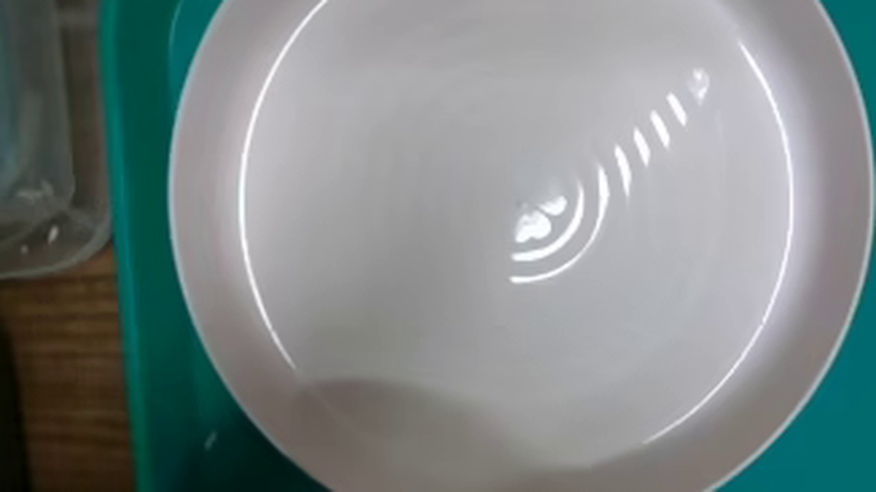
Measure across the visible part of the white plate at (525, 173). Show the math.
Actual size ≈ 18.6 cm
Edge pixels: (170, 190), (871, 190)
Size in the image = 871 − 170 = 701 px
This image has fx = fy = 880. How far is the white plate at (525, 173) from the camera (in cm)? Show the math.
Depth = focal length × actual size / size in the image = 880 × 18.6 / 701 = 23.3 cm
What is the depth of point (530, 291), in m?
0.249
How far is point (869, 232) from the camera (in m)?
0.233
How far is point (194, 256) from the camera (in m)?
0.229
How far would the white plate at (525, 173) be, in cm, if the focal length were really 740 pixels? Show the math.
Depth = focal length × actual size / size in the image = 740 × 18.6 / 701 = 19.6 cm
